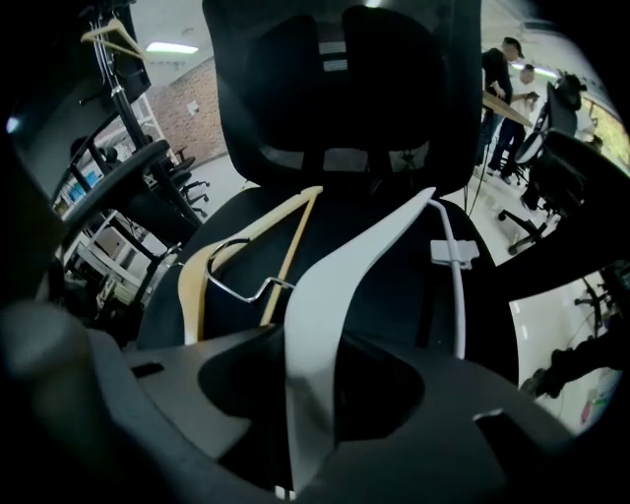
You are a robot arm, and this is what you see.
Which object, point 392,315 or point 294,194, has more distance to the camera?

point 294,194

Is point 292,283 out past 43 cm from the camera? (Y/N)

N

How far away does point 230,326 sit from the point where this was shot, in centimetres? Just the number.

15

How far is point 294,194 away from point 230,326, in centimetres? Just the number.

26

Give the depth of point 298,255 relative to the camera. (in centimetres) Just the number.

20

